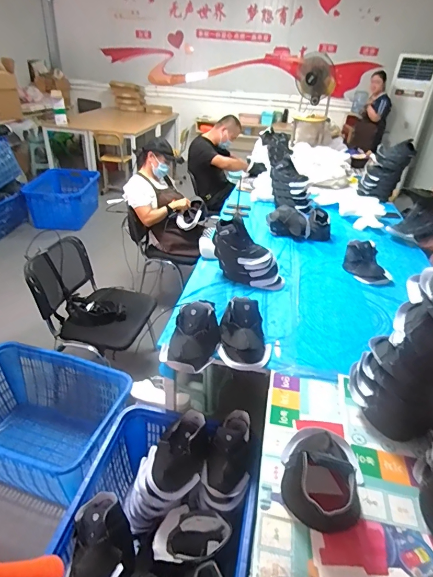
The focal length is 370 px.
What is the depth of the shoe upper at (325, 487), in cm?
91.3
